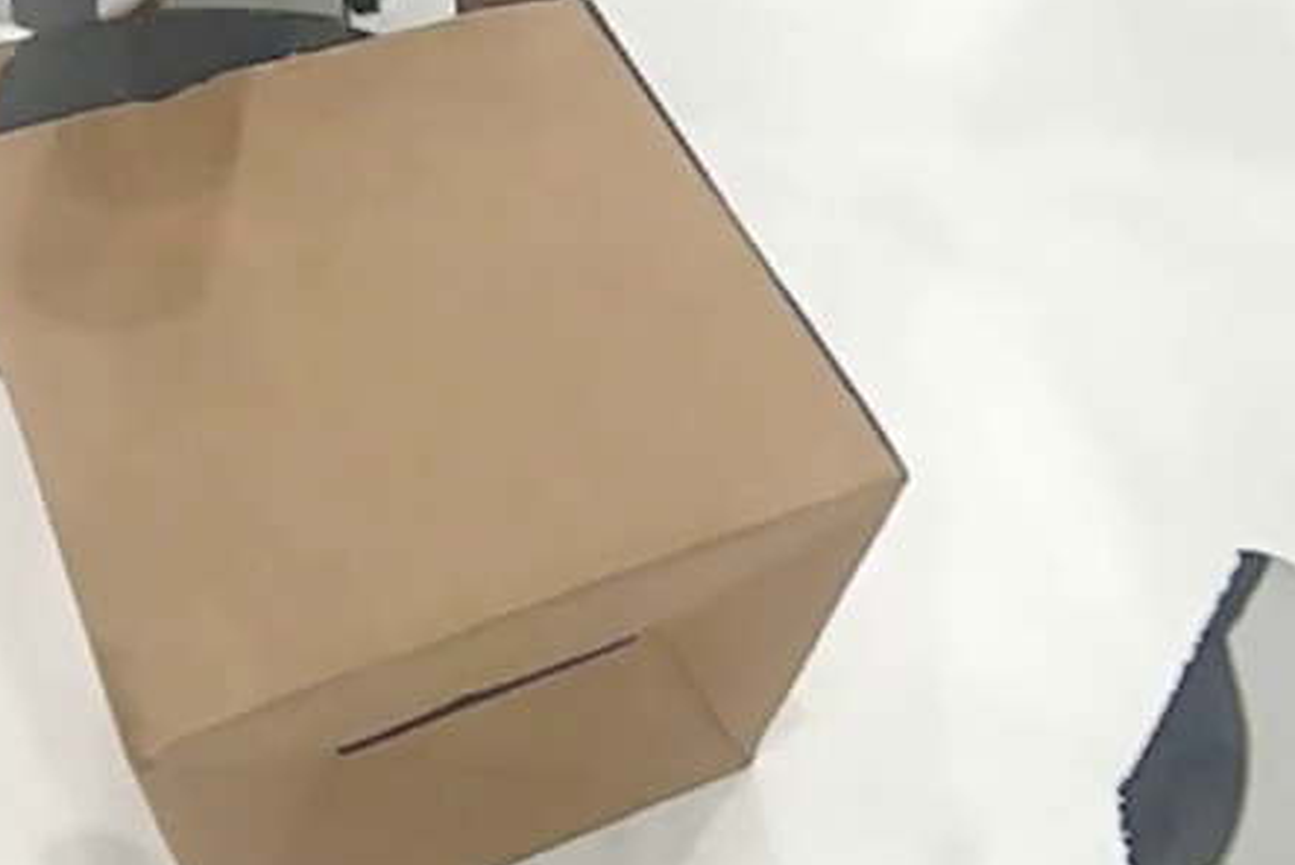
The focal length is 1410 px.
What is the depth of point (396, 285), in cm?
15.6
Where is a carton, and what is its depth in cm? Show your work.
Position in the image: (429, 391)
Endpoints: (56, 540), (754, 248)
Span in the image = sqrt((754 - 56)^2 + (540 - 248)^2) = 757 px
Actual span: about 8.3 cm
Depth = focal length * actual span / span in the image = 1410 * 8.3 / 757 = 15.5 cm
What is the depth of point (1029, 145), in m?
0.28
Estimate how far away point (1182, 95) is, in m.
0.29
